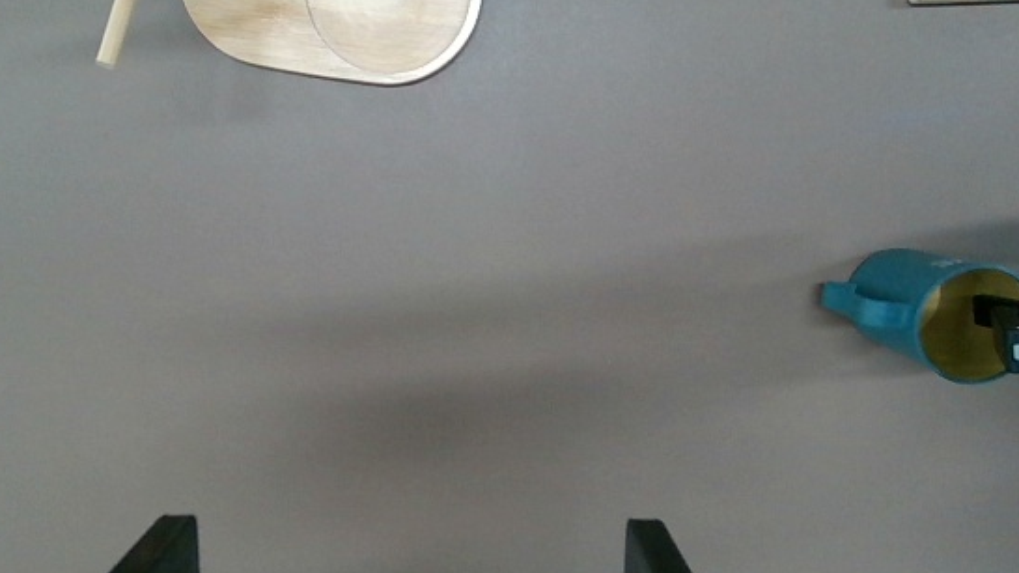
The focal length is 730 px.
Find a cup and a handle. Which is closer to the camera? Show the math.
Cup: at (907, 297), depth ≈ 48.3 cm
Handle: at (840, 297), depth ≈ 53.8 cm
Compare the depths: 48.3 < 53.8
Closer: cup
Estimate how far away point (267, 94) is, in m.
0.54
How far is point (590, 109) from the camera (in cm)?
53.5
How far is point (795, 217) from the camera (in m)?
0.55
